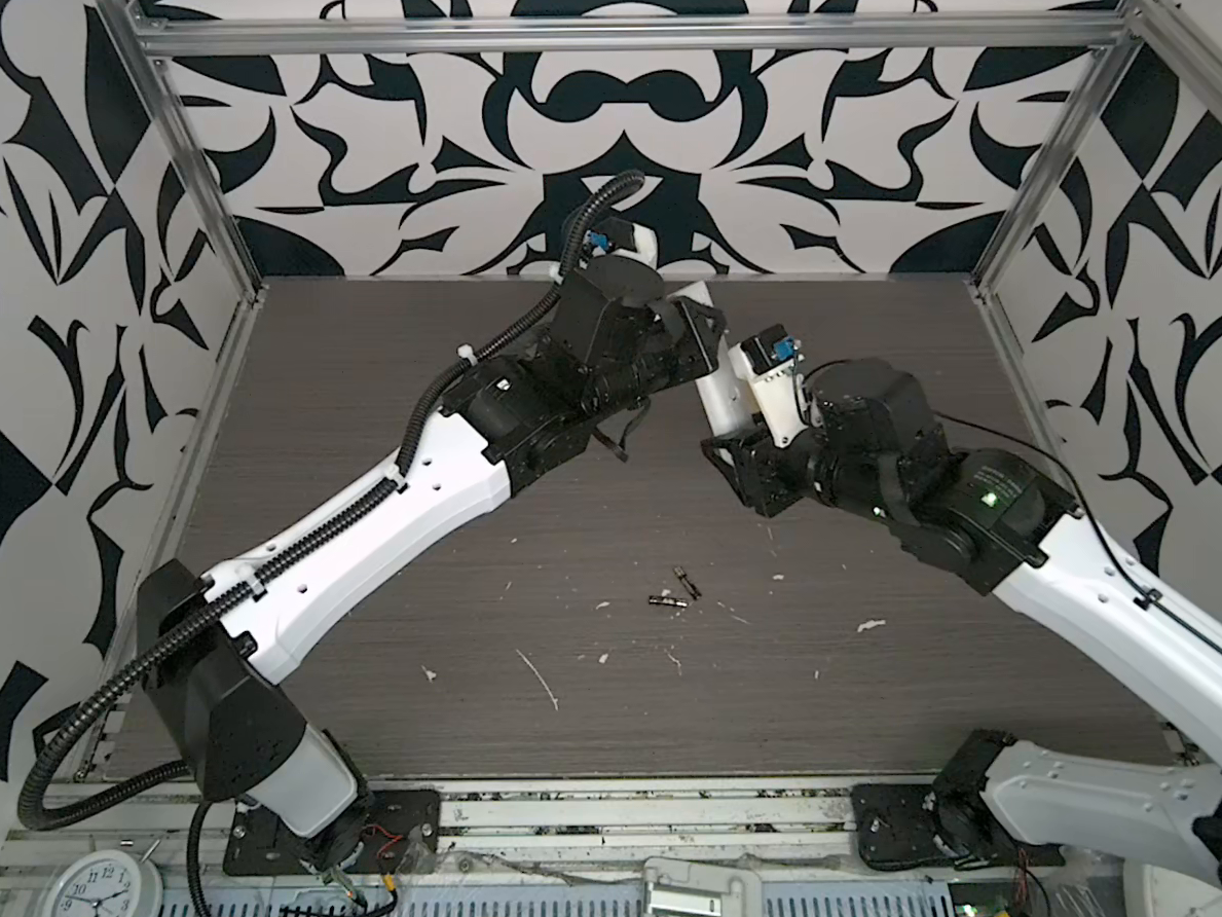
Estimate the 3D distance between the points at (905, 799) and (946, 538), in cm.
43.5
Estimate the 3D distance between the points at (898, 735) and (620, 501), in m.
0.392
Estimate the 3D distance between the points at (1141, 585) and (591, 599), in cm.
56.7
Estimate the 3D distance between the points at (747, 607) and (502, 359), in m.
0.525
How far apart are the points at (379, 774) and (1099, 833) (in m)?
0.625
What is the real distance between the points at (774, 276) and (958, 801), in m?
0.799
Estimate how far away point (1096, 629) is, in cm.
45.5
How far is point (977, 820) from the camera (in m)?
0.652
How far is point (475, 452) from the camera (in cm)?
48.6
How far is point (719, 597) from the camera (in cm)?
90.7
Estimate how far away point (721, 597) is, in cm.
90.4
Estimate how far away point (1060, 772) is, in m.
0.596
